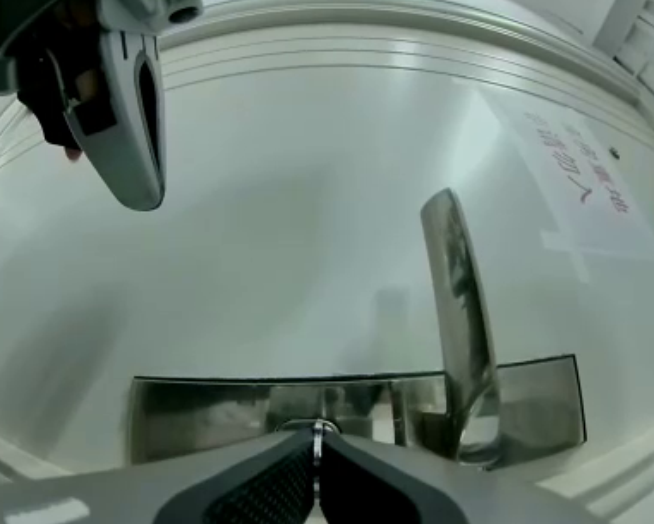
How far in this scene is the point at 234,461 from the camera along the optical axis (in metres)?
0.069

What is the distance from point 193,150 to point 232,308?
20.4 cm

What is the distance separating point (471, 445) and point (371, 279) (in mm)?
126

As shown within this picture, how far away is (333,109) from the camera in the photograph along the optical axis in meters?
0.300

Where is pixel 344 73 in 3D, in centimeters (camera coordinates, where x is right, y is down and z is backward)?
(2.4, -28.4, -35.4)

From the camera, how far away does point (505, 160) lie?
25.9 centimetres

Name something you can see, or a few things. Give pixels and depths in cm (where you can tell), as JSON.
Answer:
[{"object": "brushed steel lock plate", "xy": [198, 420], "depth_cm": 13.5}, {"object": "small silver metal key", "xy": [318, 426]}]

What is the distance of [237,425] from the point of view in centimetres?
13.5

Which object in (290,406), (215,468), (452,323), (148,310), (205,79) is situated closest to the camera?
(215,468)

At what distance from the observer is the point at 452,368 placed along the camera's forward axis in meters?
0.102

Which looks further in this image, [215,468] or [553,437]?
[553,437]

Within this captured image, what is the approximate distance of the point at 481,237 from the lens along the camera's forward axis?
0.206 m

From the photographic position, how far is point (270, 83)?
34.3 centimetres

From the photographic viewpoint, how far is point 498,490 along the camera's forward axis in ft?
0.167

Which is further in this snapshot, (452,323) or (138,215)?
(138,215)

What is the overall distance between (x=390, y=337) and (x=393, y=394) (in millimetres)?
38

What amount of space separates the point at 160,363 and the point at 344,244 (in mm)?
164

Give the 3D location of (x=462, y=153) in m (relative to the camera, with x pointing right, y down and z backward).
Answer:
(0.146, -0.122, -0.261)
